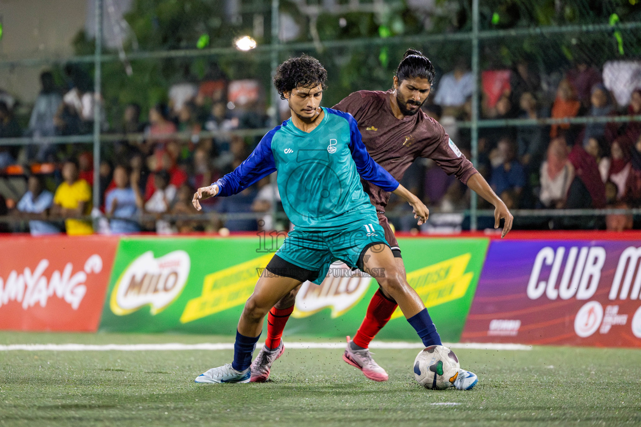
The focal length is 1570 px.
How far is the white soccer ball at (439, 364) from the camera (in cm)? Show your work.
Endpoints: (413, 369), (460, 369)
True size ≈ 28.3 cm
Apparent size = 460 - 413 = 47 px
Distance = focal length * true size / apparent size = 1570 * 28.3 / 47 = 945.3 cm
